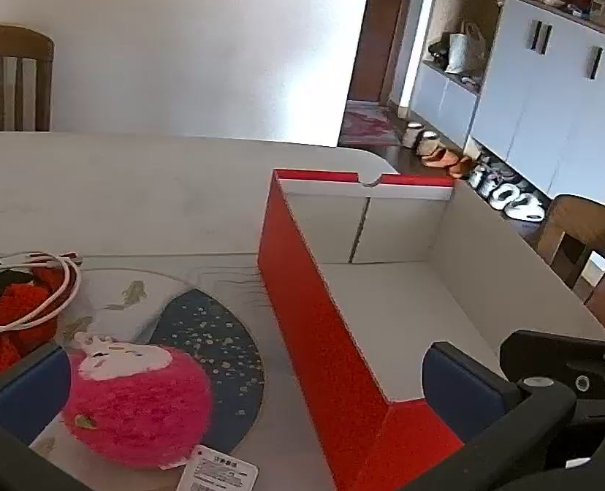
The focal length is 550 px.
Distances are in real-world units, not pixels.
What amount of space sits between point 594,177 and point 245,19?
156.0 centimetres

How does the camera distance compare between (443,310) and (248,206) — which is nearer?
(443,310)

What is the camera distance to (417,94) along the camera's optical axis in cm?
321.3

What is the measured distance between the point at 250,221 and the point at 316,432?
29.3 cm

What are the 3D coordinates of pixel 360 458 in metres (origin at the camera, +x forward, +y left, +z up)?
(0.315, -0.037, -0.130)

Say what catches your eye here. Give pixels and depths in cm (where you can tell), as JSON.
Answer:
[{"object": "pale tabletop", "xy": [34, 185], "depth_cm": 59.3}, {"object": "coiled white cable", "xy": [12, 294]}]

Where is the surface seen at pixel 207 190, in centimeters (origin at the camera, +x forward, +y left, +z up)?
(65.9, 11.6, 6.7)

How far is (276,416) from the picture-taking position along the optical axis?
397mm

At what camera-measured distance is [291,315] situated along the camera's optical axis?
0.44 m

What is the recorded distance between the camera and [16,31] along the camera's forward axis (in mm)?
1078

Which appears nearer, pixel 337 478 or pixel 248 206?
pixel 337 478

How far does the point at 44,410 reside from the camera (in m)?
0.11

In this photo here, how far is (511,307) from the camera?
0.48 metres

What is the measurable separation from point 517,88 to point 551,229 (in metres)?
1.82

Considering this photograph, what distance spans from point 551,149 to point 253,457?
7.525ft

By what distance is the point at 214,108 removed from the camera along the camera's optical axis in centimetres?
146.1

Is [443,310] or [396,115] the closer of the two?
[443,310]

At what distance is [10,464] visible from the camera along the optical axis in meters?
0.07
